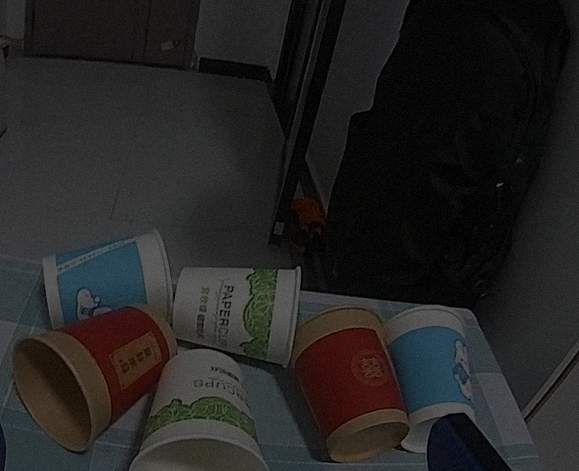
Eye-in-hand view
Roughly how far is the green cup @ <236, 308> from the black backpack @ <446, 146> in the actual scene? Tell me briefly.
~11.2 inches
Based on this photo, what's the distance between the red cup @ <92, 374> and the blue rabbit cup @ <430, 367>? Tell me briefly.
Around 7.8 inches.
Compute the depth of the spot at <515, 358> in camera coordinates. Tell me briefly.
Approximately 20.4 inches.
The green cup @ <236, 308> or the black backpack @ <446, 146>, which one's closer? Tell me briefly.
Pretty sure it's the green cup.
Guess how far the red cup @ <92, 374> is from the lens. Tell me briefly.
8.8 inches.
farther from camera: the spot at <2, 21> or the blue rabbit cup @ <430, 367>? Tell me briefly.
It's the spot at <2, 21>.
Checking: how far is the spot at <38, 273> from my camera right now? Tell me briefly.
Maybe 13.9 inches.
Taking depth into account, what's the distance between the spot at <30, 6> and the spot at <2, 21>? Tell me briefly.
~5.7 inches
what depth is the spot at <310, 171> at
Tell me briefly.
About 55.2 inches from the camera.
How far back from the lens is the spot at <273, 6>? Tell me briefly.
About 85.1 inches from the camera.
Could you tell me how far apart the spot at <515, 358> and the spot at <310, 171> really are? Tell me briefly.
Best guess: 37.6 inches.
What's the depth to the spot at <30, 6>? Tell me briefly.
Maybe 76.7 inches.
